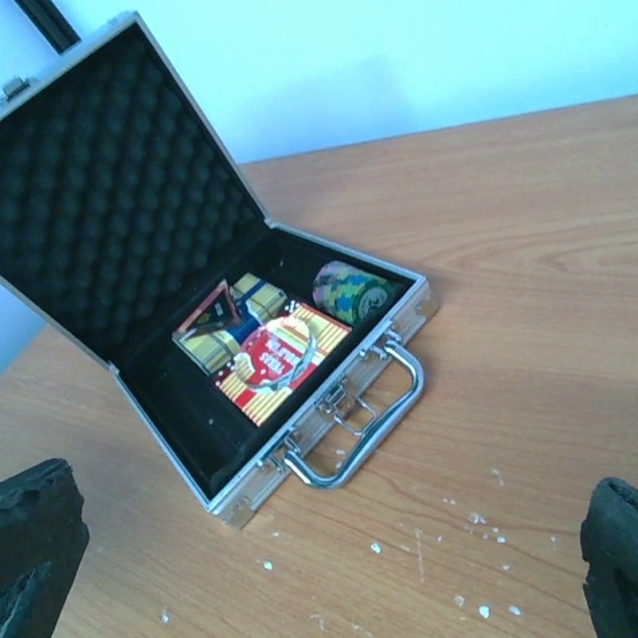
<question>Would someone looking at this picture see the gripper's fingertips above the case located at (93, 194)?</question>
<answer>no</answer>
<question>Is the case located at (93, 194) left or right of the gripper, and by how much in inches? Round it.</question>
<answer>left by 7</answer>
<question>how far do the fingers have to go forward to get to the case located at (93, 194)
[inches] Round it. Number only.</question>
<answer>13</answer>
